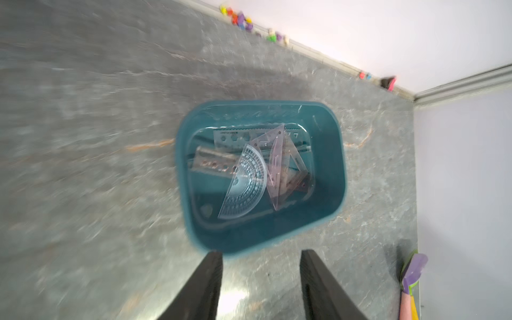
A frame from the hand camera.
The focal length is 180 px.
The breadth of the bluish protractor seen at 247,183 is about 5.7 cm.
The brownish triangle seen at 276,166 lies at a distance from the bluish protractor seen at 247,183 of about 6.0 cm.
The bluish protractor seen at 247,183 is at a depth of 28.0 cm.
